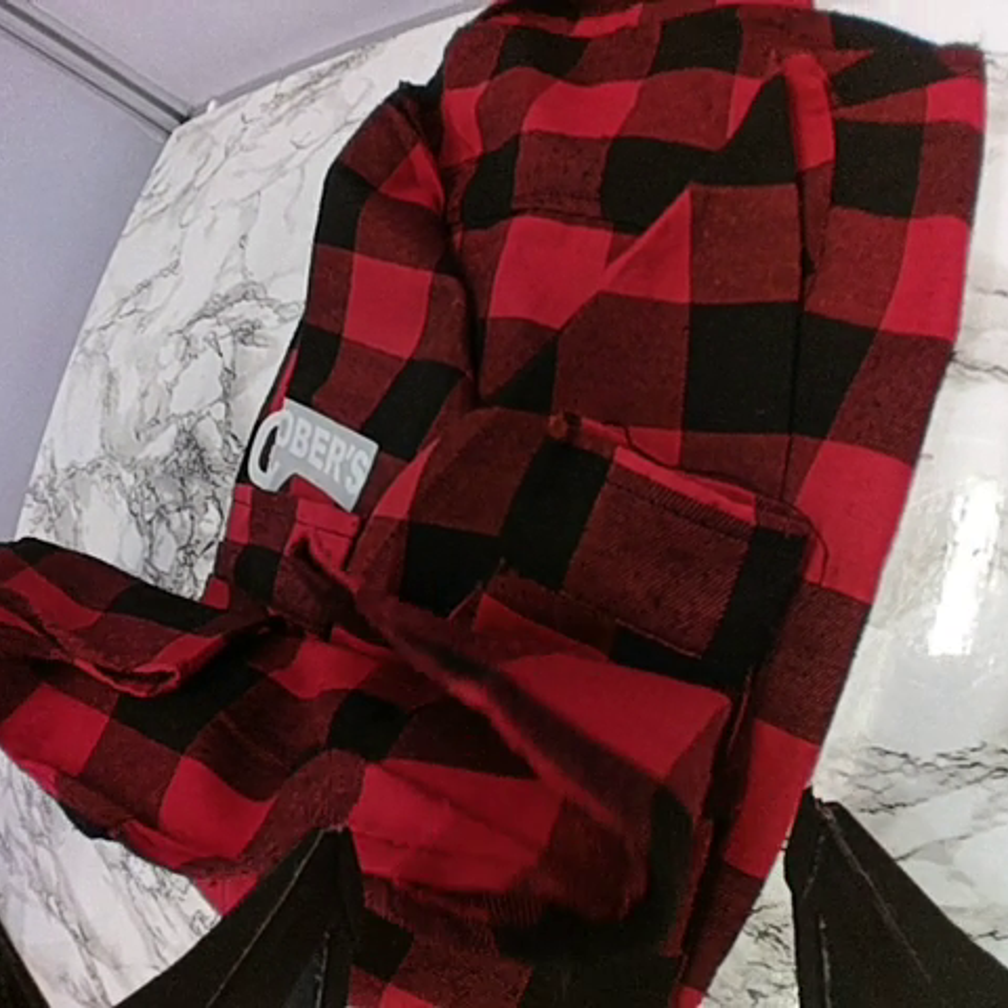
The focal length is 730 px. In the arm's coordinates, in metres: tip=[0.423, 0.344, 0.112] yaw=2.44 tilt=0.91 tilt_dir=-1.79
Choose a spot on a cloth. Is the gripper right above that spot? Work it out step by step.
Cloth: at (631, 324)
Going straight down, the gripper lands at: (740, 799)
Gap right in the image ≈ -0.018 m
Gap up in the image ≈ 0.135 m
Image right, in the arm's axes = (cos(yaw), sin(yaw)) = (cos(2.44), sin(2.44)) = (-0.764, 0.645)
Image up, in the arm's axes = (-sin(yaw), cos(yaw)) = (-0.645, -0.764)
Move = gap right * image right + gap up * image up = -0.018 * (-0.764, 0.645) + 0.135 * (-0.645, -0.764) = (-0.073, -0.115) m
Goal = tip + move = (0.423, 0.344) + (-0.073, -0.115) = (0.350, 0.229) m
Length of the move = sqrt((-0.073)^2 + (-0.115)^2) = 0.136 m
Lined up (within 0.02 m)? 0.136 >= 0.02, so no
